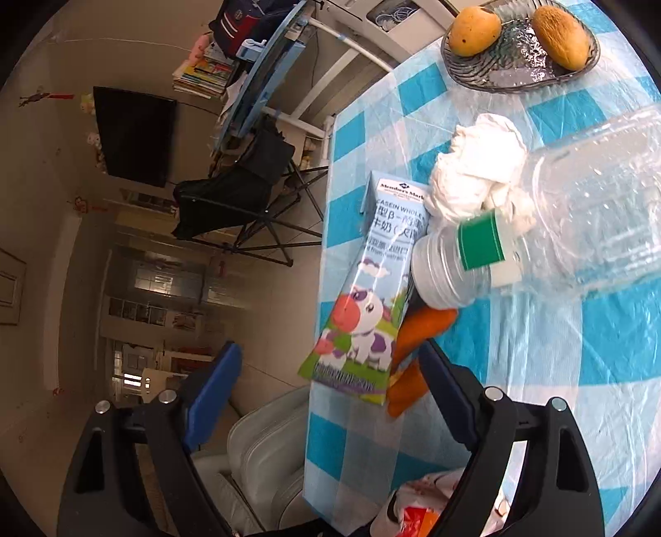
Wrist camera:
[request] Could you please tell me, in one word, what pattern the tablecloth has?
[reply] Checkered
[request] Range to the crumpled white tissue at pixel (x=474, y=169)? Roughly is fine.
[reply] approximately 90 mm
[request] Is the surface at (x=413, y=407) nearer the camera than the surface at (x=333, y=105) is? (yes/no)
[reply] yes
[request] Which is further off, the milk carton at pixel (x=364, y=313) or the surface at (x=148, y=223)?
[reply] the surface at (x=148, y=223)
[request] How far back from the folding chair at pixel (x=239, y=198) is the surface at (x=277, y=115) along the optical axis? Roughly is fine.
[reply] approximately 296 mm
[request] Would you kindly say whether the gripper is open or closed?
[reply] It is open
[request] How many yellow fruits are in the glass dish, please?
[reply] Two fruits
